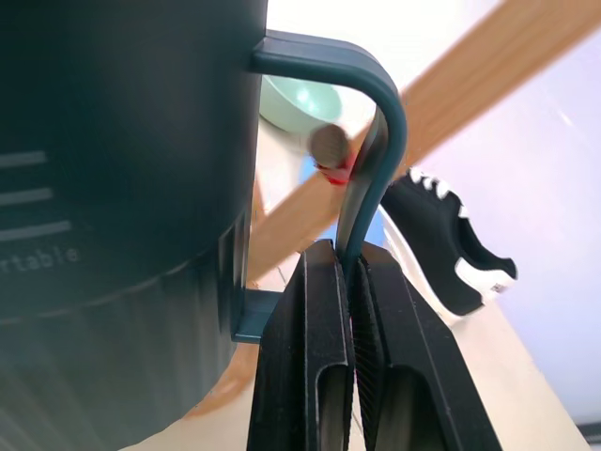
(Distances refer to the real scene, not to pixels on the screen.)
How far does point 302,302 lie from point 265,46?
0.150ft

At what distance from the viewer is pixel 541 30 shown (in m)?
0.100

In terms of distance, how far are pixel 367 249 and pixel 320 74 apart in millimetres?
39

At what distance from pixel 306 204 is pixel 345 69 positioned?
9.3 cm

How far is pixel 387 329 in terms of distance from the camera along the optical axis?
64 mm

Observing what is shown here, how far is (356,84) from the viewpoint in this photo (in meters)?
0.063

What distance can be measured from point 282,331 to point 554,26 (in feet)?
0.351

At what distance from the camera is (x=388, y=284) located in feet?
0.239

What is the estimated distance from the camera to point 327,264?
78mm

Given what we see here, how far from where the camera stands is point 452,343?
6.3 centimetres

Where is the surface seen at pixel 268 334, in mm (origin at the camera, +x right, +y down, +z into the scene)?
(-5, 19, 64)

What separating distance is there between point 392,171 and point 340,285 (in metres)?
0.024

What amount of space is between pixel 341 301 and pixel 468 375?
24 millimetres

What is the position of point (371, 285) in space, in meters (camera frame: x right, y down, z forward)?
(0.015, 0.012, 0.073)

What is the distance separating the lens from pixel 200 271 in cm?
7.8

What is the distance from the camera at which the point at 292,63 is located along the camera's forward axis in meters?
0.062

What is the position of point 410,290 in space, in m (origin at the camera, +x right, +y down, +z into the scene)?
(0.022, 0.013, 0.072)

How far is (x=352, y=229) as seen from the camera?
80mm
